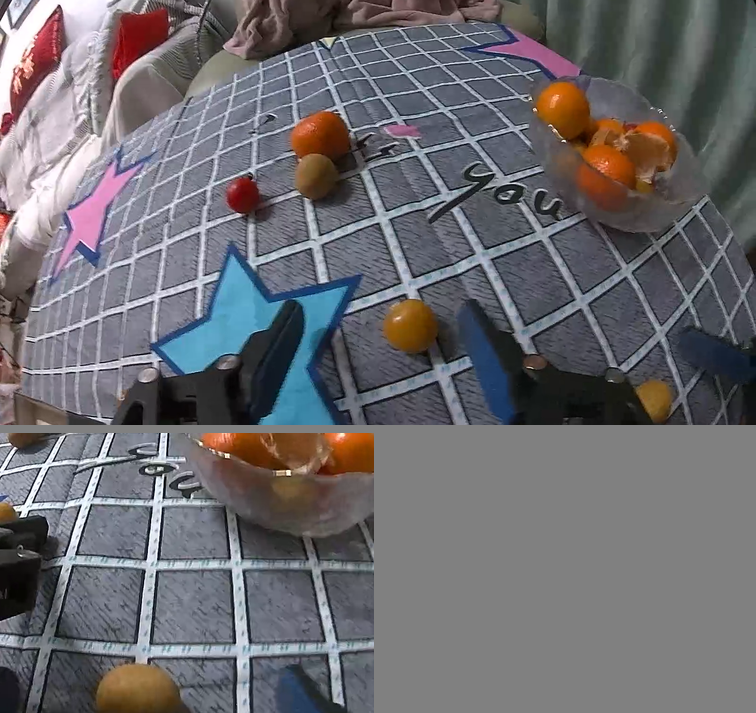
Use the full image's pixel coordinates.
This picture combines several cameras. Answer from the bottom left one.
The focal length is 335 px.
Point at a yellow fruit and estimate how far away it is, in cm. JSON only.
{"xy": [137, 699], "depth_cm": 9.7}
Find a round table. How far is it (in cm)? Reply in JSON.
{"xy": [209, 587], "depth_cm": 14.3}
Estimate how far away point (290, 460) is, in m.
0.135
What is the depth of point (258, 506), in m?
0.140
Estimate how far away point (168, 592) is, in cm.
14.3
